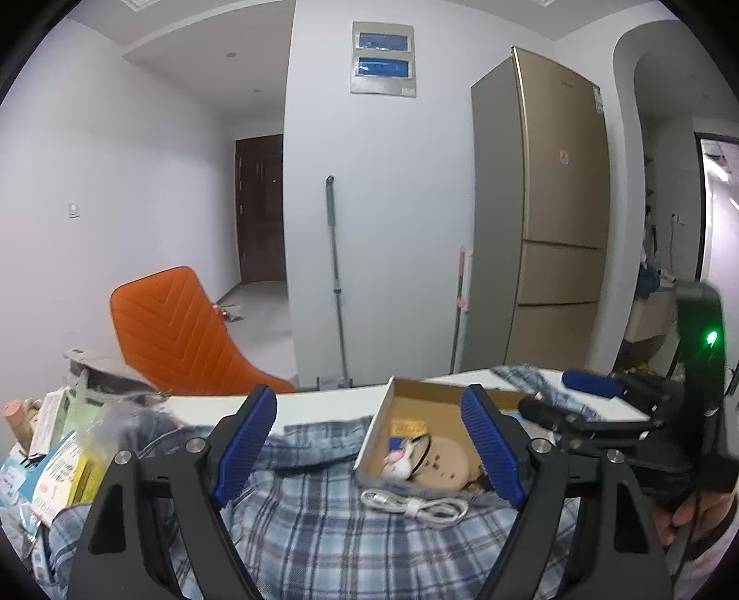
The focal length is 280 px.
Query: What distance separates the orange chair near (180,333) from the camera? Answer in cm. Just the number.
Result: 73
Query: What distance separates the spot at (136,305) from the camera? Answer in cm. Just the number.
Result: 59
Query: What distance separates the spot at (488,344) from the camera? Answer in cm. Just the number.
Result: 127
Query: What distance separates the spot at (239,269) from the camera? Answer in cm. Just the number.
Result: 392
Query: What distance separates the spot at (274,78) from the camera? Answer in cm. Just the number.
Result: 197
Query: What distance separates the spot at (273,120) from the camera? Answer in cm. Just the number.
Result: 319
